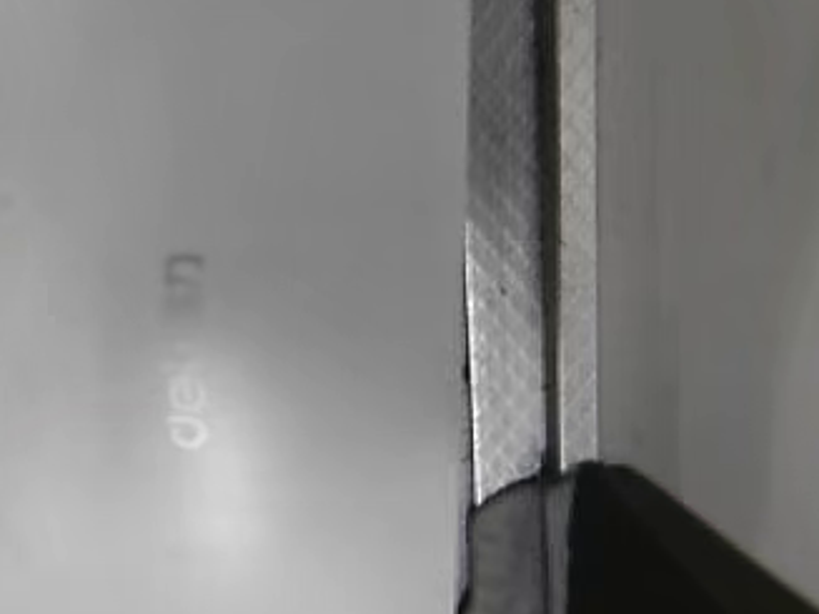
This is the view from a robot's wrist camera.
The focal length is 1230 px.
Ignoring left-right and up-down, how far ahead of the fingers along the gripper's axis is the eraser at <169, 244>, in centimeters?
2.6 centimeters
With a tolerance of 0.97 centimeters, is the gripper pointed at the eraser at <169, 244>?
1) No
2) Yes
1
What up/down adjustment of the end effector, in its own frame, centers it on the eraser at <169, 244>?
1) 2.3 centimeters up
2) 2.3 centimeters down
1
